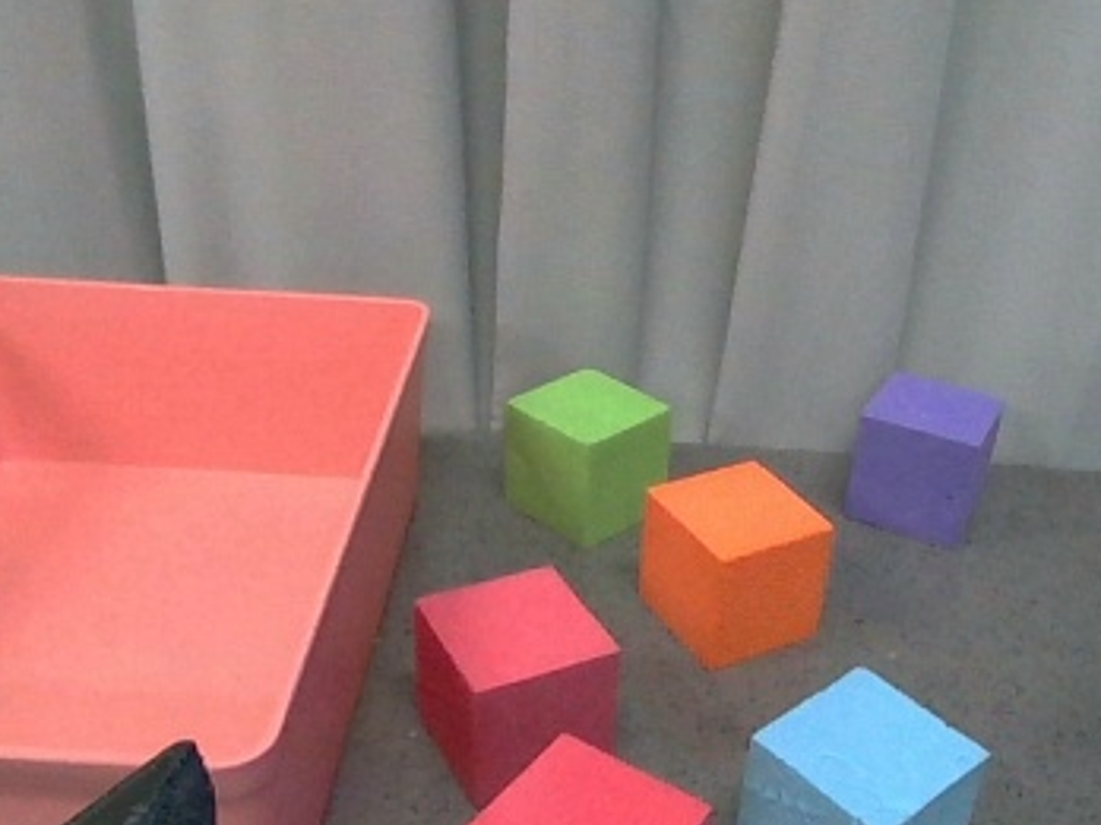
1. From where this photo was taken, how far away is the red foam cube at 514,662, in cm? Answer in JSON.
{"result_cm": 45.9}
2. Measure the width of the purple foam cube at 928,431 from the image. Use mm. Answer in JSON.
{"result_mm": 66}
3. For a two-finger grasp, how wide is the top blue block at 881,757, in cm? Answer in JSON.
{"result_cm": 5.6}
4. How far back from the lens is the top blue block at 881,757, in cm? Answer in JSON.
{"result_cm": 42.7}
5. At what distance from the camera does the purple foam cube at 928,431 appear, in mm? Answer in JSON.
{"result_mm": 629}
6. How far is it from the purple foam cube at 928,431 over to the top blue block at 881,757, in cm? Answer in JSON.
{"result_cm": 25.0}
